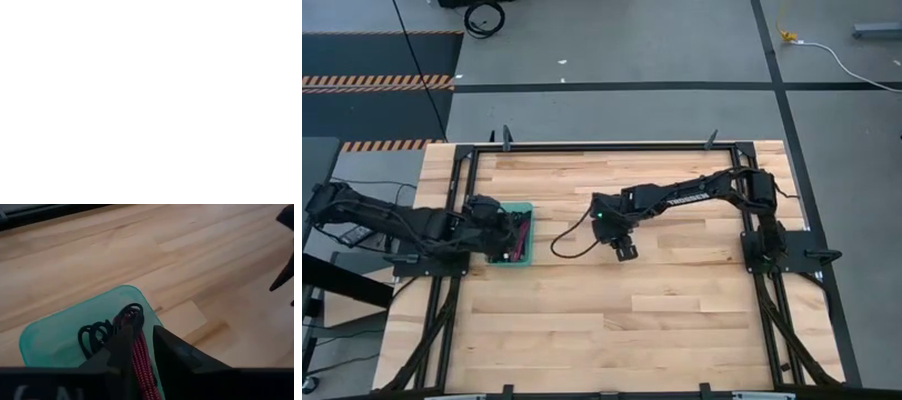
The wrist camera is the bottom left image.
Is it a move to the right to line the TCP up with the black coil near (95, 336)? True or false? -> false
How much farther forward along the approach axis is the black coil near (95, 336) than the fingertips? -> 8.7 centimeters
